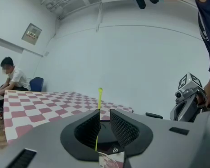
Relative to the spot at pixel (58, 102), how far back does the spot at pixel (107, 60) sit?
A) 34.4 cm
B) 48.2 cm
B) 48.2 cm
Need to know the nearer one: the spot at pixel (122, 96) or the spot at pixel (75, 73).
A) the spot at pixel (122, 96)
B) the spot at pixel (75, 73)
A) the spot at pixel (122, 96)
Depth reading at the spot at pixel (164, 57)?
A) 161.7 cm
B) 77.3 cm
C) 338.3 cm
B) 77.3 cm
What is the Euclidean distance between the spot at pixel (58, 102) and the spot at pixel (107, 60)?
A) 48.3 cm
B) 87.1 cm
B) 87.1 cm
How far is the spot at pixel (142, 110) to the spot at pixel (164, 57)?
A) 166.3 cm
B) 85.1 cm
B) 85.1 cm
The spot at pixel (152, 94) to the spot at pixel (122, 96), how far?
A) 21.6 cm
B) 41.6 cm
C) 80.4 cm
B) 41.6 cm
What's the camera depth reading for the spot at pixel (152, 94)?
A) 173.4 cm
B) 39.5 cm
C) 82.7 cm
C) 82.7 cm
